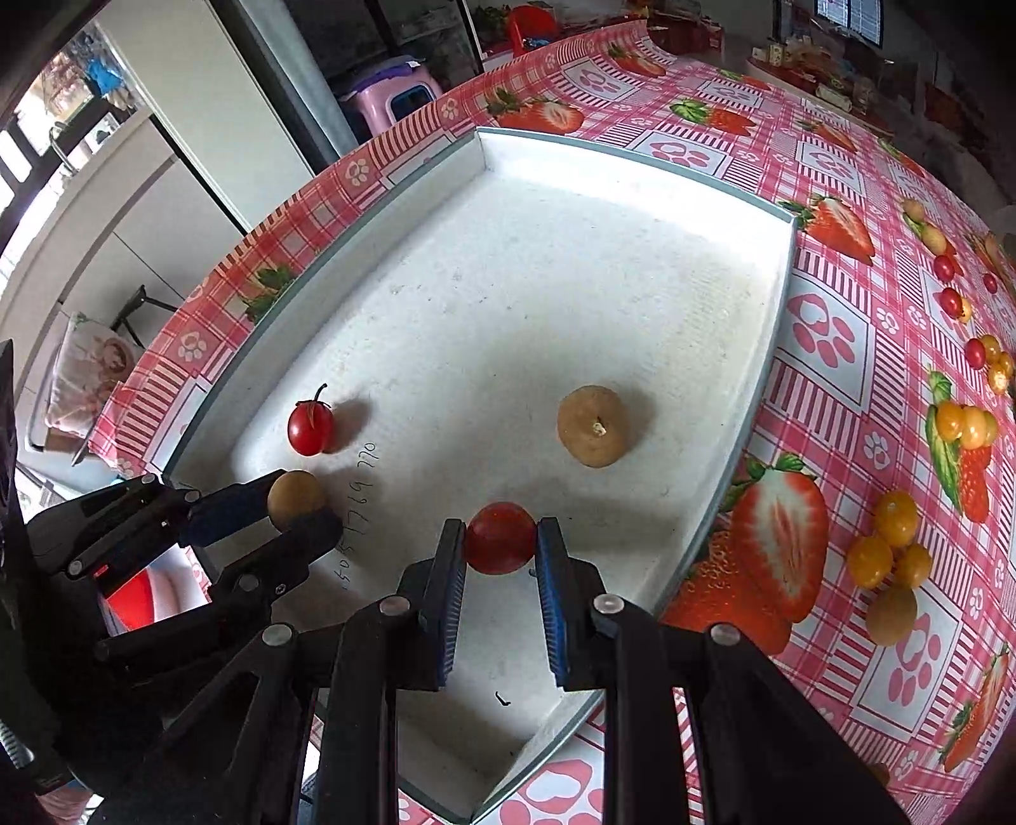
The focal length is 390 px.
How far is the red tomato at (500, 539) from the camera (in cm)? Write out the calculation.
Real size ~ 2.3 cm
Edges: (500, 502), (500, 575)
Size in the image = 575 - 502 = 73 px
Depth = focal length * real size / size in the image = 390 * 2.3 / 73 = 12.3 cm
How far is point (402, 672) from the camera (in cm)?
6.6
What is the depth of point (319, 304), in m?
0.192
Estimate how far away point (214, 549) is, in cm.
13.9
